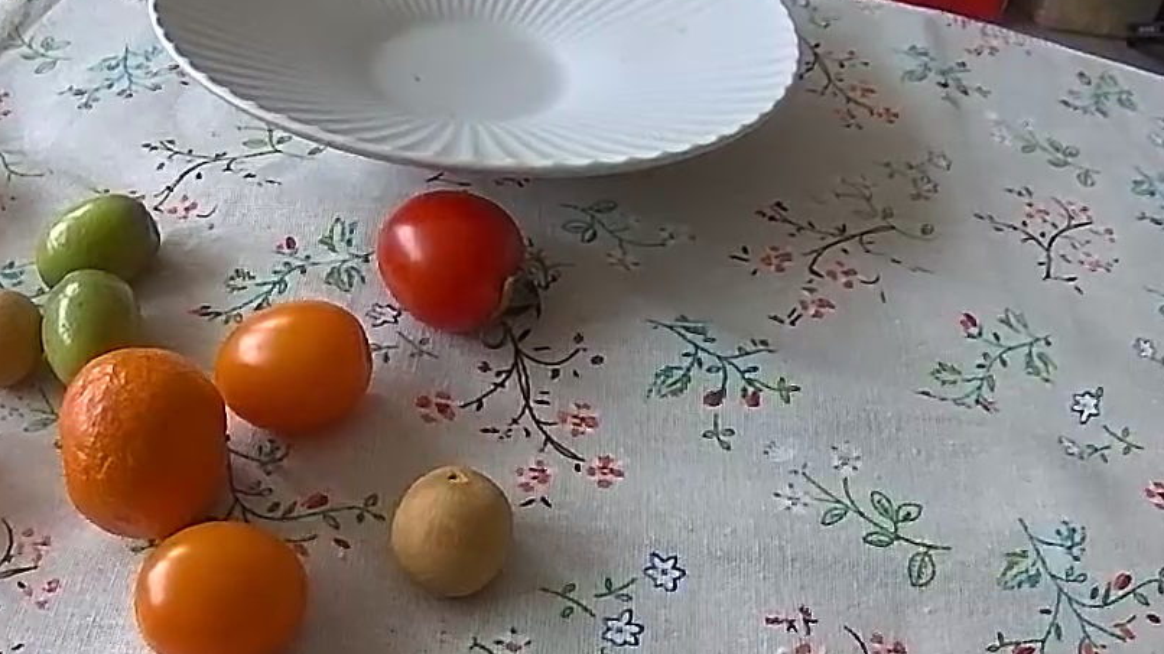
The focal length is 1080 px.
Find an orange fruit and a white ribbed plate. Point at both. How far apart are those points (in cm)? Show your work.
Orange fruit: pixel (145, 428), depth ≈ 21.0 cm
White ribbed plate: pixel (449, 18), depth ≈ 36.1 cm
Gap across the image ≈ 16.6 cm
Depth gap = 36.1 - 21.0 = 15.1 cm
Distance = sqrt(gap across the image^2 + depth gap^2) = sqrt(16.6^2 + 15.1^2) = 22.4 cm
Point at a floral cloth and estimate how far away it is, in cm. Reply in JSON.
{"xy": [995, 409], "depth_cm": 27.2}
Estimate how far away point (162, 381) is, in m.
0.215
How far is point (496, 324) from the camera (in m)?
0.281
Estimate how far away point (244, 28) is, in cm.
30.9
